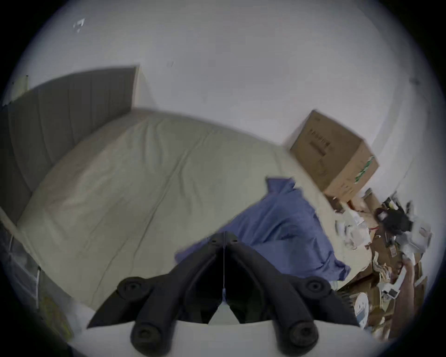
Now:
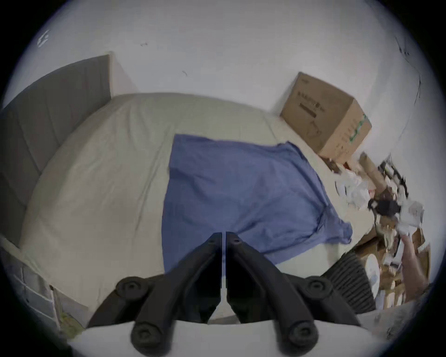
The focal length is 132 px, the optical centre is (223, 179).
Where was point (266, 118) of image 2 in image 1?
[276, 153]
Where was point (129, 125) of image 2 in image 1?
[146, 145]
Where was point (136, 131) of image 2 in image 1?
[152, 153]
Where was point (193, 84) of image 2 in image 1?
[212, 110]
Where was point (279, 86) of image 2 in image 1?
[293, 121]
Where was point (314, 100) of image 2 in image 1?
[324, 138]
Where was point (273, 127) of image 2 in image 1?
[279, 164]
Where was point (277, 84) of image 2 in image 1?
[290, 120]
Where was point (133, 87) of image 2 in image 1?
[156, 103]
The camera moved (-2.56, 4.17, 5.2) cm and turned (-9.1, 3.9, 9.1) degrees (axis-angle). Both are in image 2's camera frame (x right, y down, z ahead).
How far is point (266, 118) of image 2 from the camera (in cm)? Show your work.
Match in image 1: (276, 153)
Lens distortion: too large to triangulate
Estimated depth ≈ 80.2 cm
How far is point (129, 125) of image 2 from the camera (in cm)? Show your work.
Match in image 1: (146, 145)
Lens distortion: too large to triangulate
Estimated depth ≈ 39.5 cm
